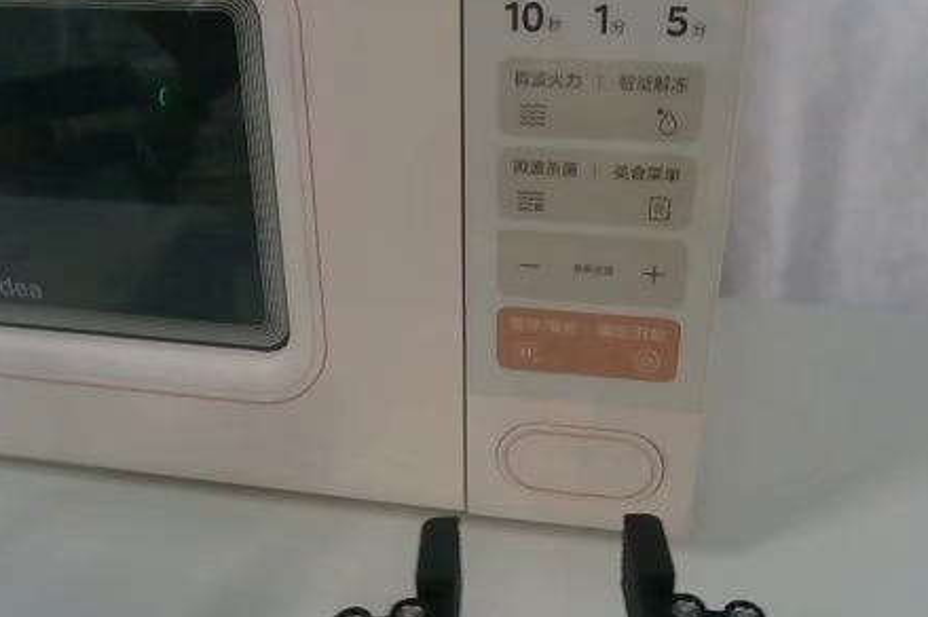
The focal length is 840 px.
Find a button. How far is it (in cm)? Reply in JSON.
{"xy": [580, 463], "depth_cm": 28.9}
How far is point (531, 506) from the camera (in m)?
0.30
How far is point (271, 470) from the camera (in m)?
0.31
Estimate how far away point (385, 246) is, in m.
0.27
